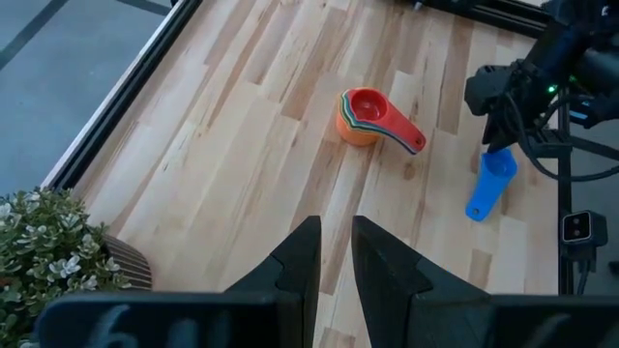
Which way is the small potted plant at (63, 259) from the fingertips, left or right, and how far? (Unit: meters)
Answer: 0.21 to the left
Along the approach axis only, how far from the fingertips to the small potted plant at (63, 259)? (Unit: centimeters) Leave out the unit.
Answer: 11
